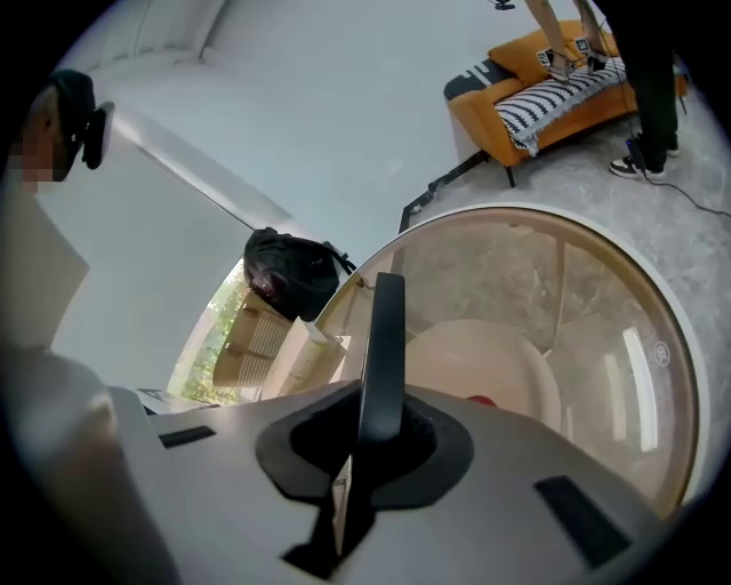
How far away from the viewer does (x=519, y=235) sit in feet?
0.561

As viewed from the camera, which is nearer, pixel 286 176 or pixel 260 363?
pixel 260 363

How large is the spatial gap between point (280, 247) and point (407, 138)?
54.62 inches

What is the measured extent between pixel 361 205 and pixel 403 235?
0.881m

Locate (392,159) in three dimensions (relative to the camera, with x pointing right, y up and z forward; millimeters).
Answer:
(194, 1146, 1262)

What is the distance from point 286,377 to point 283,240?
0.403 m

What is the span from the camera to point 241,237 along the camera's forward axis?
28.21 inches

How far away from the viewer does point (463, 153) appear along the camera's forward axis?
1.104 m

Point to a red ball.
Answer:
(482, 401)

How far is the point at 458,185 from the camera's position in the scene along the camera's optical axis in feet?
3.953

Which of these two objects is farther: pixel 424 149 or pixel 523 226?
pixel 424 149

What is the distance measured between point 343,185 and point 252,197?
1.895 feet

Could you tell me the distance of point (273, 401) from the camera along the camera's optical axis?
70mm

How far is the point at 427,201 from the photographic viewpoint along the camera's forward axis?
4.721 ft

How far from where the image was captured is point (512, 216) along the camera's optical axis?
0.553 ft

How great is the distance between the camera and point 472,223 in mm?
225

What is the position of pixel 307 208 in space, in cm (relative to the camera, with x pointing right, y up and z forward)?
(-29.7, 40.7, 75.9)

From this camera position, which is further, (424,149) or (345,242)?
(424,149)
